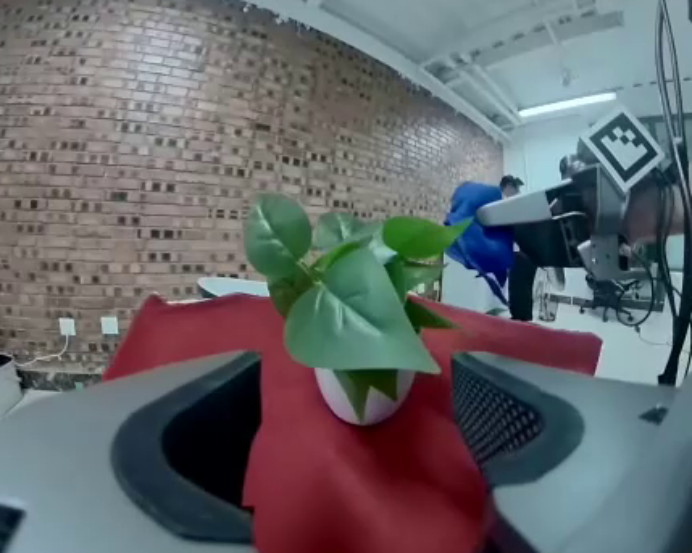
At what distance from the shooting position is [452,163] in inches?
104.45

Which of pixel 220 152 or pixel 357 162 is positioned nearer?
pixel 220 152

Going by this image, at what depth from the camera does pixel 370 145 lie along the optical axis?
1.918 meters

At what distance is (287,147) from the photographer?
1.533m

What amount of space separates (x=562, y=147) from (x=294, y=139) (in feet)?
13.759

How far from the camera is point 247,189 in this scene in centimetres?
144.3

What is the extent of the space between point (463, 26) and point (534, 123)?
2.493 meters

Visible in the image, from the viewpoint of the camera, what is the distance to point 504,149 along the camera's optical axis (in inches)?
138.40

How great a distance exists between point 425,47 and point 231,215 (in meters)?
2.829

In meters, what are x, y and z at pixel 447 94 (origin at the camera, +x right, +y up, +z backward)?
(1.275, 2.266, -2.406)

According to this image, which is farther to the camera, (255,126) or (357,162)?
(357,162)

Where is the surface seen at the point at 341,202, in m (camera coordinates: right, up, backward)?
(-0.042, 0.577, -1.850)

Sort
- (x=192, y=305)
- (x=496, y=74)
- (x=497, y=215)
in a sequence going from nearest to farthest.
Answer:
1. (x=497, y=215)
2. (x=192, y=305)
3. (x=496, y=74)

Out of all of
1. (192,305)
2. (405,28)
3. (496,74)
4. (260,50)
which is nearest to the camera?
(192,305)

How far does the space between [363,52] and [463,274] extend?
2.538 meters

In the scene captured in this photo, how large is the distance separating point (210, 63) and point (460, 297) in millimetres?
3114

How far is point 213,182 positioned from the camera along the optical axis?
4.345 feet

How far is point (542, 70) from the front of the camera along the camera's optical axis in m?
1.886

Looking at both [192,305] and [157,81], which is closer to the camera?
[192,305]

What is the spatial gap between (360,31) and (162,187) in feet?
7.321

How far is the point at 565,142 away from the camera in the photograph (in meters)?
2.709

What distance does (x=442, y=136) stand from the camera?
2.484 m

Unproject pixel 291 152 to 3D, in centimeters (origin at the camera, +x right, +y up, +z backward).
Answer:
(-39.5, 85.6, -155.4)
